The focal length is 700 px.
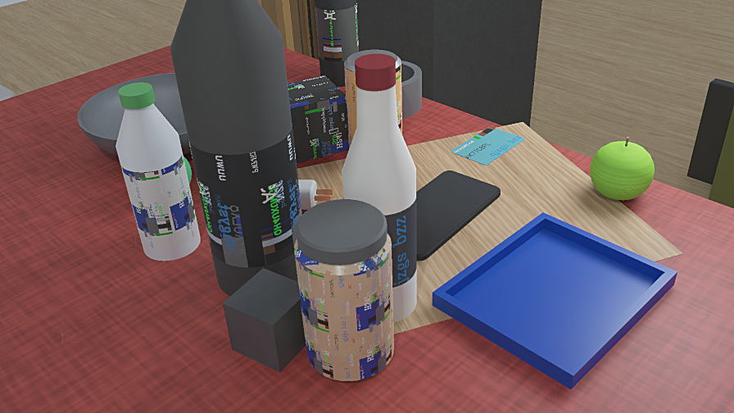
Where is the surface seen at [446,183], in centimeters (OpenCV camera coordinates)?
(9.0, -2.5, 78.9)

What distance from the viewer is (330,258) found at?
1.612ft

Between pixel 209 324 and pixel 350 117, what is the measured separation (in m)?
0.32

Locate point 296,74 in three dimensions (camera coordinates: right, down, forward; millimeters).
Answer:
(-110, -204, 1088)

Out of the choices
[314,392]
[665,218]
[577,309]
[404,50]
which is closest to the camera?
[314,392]

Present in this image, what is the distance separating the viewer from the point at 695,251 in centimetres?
68.4

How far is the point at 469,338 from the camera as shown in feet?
1.96

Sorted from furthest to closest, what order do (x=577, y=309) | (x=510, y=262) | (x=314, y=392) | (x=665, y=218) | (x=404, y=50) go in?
1. (x=404, y=50)
2. (x=665, y=218)
3. (x=510, y=262)
4. (x=577, y=309)
5. (x=314, y=392)

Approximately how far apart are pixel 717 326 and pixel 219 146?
1.453ft

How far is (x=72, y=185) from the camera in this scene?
836 mm

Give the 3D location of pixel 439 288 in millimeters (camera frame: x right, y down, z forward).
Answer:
(65, 73, 629)

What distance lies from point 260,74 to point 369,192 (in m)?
0.12

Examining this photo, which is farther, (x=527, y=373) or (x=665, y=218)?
(x=665, y=218)

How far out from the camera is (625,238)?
0.70 meters

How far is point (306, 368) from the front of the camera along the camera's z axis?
0.58m

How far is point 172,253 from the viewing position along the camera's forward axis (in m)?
0.70

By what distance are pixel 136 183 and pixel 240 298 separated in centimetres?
17.1

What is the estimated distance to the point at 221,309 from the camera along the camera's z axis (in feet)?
2.10

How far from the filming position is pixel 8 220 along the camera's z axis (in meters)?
0.78

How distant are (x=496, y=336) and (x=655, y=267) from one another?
174mm

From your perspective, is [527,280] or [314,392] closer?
[314,392]

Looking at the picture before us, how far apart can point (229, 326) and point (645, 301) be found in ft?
1.16
